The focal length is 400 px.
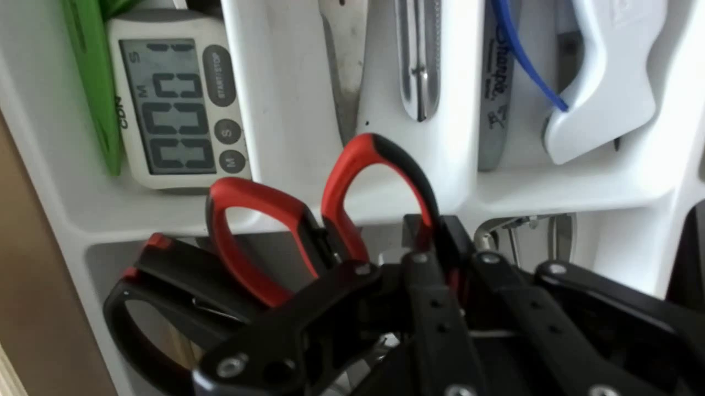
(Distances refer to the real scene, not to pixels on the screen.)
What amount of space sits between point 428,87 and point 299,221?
0.095 m

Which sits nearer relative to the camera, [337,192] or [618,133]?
[337,192]

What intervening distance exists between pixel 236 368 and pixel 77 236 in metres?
0.149

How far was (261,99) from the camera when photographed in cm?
17.4

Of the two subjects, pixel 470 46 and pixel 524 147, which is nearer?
pixel 470 46

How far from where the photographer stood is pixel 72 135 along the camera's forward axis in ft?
0.615

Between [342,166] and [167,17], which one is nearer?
[342,166]

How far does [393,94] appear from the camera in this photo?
7.93 inches

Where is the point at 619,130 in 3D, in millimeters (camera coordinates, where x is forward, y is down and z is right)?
(189, -32, 124)

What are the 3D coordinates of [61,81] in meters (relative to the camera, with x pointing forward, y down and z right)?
(0.182, -0.053, -0.132)

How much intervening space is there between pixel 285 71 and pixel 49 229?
131 millimetres

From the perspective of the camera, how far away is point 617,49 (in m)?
0.166

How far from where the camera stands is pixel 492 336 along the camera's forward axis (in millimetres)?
96

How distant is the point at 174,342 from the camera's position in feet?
0.807

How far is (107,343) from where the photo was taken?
21.2cm

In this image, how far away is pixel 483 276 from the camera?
0.117 m

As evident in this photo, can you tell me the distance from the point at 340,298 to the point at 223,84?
0.126 meters
